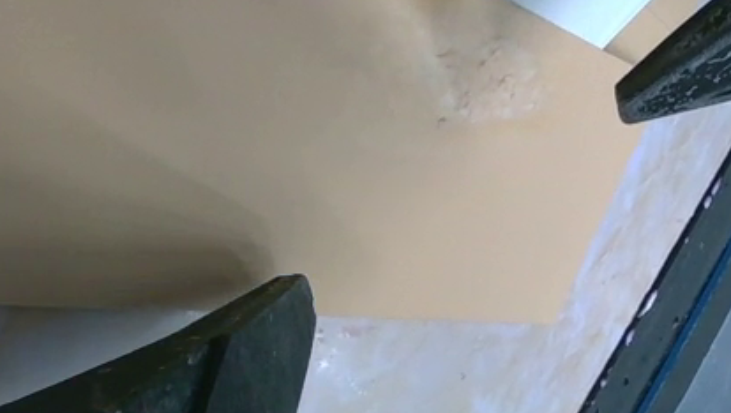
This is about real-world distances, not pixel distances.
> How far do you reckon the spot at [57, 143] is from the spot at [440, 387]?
They're about 14.0 centimeters apart.
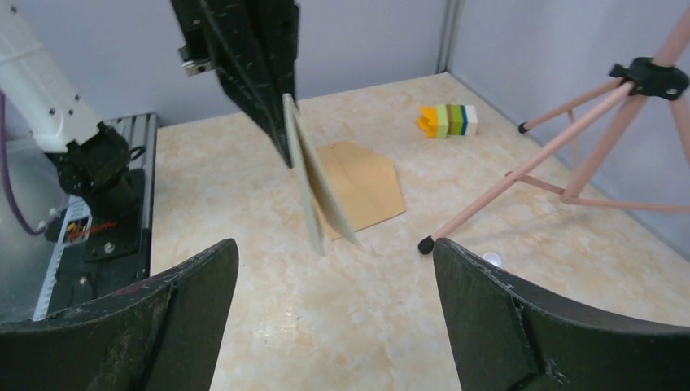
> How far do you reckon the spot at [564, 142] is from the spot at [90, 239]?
They're about 65.1 centimeters apart.
